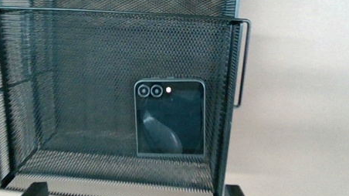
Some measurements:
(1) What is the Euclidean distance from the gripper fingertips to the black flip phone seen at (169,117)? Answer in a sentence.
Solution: The fingertips are 0.145 m from the black flip phone seen at (169,117).
